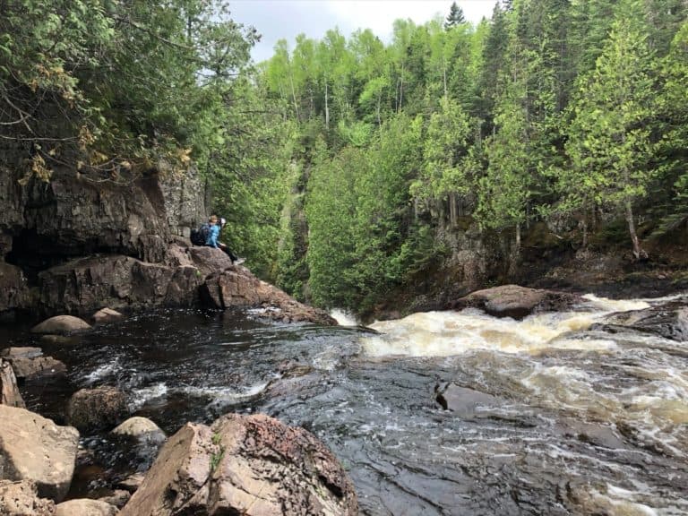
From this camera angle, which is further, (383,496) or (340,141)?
(340,141)

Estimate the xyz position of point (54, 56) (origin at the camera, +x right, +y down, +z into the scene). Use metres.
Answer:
(-5.72, -3.97, 8.13)

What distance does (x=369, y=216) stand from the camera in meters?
30.7

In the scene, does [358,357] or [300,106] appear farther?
[300,106]

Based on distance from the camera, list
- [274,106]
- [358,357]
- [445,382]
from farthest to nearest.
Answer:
[274,106]
[358,357]
[445,382]

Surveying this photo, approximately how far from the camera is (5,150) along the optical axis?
12320 mm

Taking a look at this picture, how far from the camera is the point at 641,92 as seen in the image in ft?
66.9

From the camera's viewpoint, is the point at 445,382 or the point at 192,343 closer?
the point at 445,382

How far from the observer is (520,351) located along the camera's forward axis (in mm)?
10422

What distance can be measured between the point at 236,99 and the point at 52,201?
11430mm

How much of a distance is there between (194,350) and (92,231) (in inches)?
275

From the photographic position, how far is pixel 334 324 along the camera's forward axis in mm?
15656

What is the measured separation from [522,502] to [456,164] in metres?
30.3

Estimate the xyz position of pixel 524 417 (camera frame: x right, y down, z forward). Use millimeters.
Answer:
(2761, 2432, 6301)

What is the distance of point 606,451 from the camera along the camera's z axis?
518 centimetres

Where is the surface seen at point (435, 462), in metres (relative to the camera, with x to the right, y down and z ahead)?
(1.14, 2.54, 5.12)

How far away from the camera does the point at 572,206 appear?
23344 millimetres

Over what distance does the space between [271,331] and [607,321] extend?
34.5 ft

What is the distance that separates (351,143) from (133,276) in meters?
45.3

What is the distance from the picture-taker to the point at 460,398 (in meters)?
7.05

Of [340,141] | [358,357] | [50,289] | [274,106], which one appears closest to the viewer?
[358,357]

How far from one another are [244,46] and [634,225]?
849 inches

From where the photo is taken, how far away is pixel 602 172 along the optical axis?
22.5m
